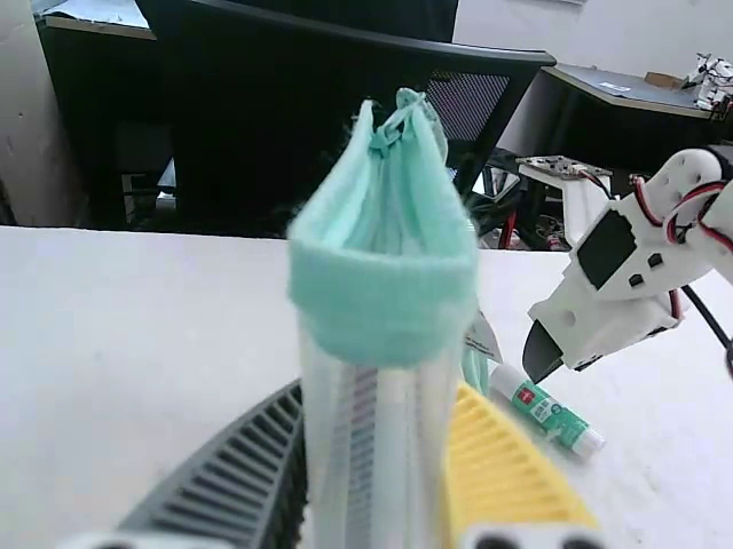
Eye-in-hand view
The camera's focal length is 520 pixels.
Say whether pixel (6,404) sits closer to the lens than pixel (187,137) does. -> yes
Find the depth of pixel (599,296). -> 26.8 centimetres
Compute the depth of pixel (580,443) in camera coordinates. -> 33.2 centimetres
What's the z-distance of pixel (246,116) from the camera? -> 62.3 centimetres
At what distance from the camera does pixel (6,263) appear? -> 44.9 centimetres
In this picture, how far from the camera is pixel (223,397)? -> 34.6 centimetres
